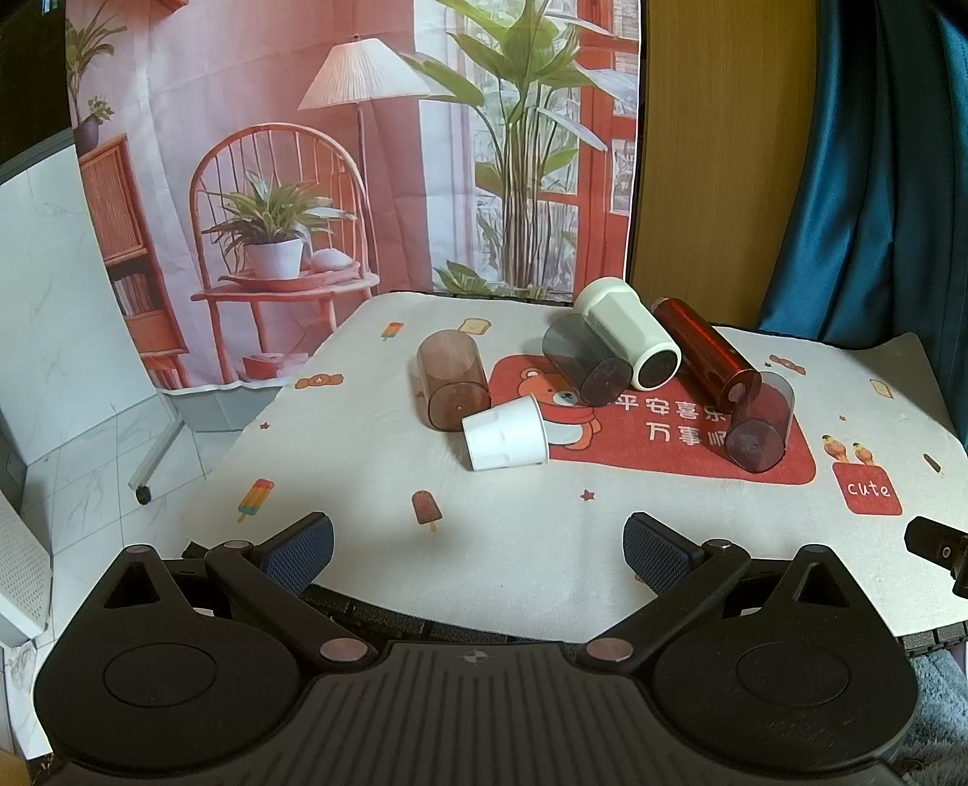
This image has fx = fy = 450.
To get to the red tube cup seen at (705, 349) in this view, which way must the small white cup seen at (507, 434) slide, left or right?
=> right
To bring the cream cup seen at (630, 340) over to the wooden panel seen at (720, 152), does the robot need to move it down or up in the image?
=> up
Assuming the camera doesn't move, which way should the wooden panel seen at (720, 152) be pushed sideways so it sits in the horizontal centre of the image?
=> left
